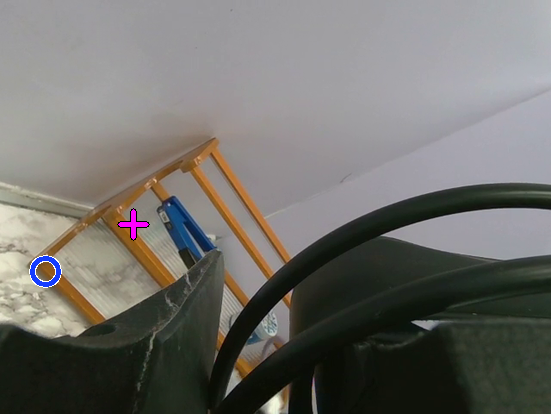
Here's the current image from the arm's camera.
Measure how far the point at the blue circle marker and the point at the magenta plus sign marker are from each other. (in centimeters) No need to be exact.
15
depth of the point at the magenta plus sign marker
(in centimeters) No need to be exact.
61
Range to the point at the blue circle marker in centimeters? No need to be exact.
58
